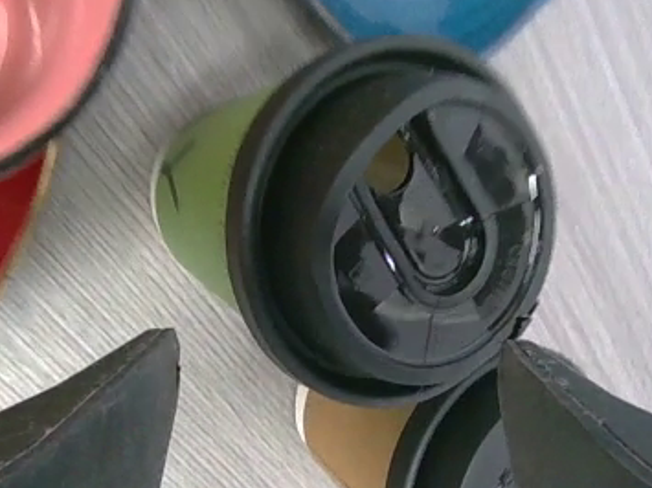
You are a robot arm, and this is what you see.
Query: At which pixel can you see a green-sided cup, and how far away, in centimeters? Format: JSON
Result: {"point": [392, 235], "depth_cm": 15.7}
